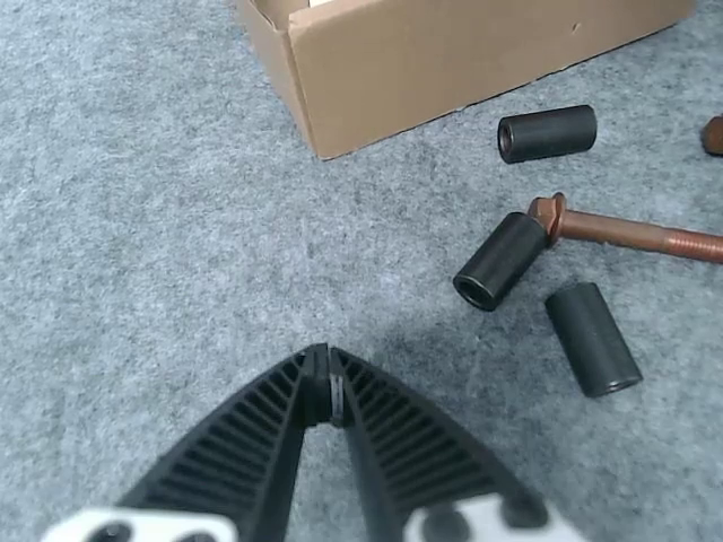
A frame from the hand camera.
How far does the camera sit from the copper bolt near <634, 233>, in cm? I'd estimate 18 centimetres.
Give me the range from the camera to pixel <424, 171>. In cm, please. The camera is 21 centimetres from pixel <424, 171>.
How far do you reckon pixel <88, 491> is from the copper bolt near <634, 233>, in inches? 8 inches or so.
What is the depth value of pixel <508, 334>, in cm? 18 centimetres from the camera.
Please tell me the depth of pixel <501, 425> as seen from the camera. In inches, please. Its depth is about 7 inches.
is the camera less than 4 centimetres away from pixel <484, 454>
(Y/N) N.
